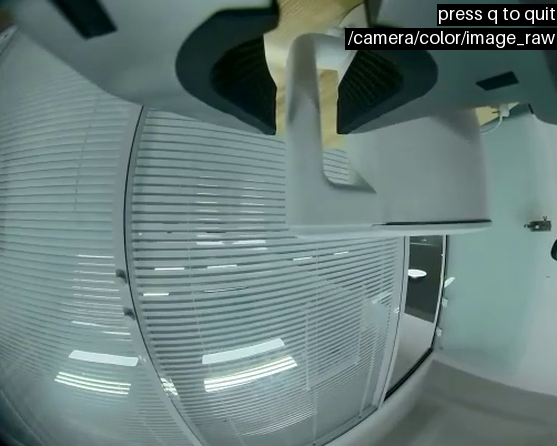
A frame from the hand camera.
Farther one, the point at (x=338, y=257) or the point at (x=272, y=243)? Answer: Of the point at (x=338, y=257) and the point at (x=272, y=243), the one with the larger depth is the point at (x=338, y=257).
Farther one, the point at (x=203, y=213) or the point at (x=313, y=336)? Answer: Between the point at (x=203, y=213) and the point at (x=313, y=336), the more distant from the lens is the point at (x=313, y=336).
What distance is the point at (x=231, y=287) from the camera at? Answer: The depth of the point at (x=231, y=287) is 47.0cm.
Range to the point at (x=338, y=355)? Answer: From the lens, the point at (x=338, y=355) is about 62.1cm away.
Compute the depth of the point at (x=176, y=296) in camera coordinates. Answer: From the lens, the point at (x=176, y=296) is about 41.5cm away.
